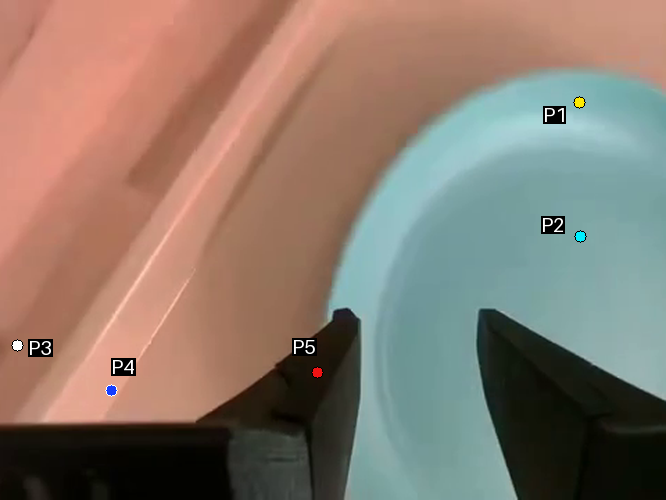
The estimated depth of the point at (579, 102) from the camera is 19.8 centimeters.
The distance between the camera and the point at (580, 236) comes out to 21.6 centimeters.
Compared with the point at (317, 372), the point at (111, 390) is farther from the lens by 10.4 centimeters.
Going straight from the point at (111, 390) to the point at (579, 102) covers 23.0 centimeters.
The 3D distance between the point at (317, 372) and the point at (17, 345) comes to 14.9 centimeters.
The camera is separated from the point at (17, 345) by 17.3 centimeters.
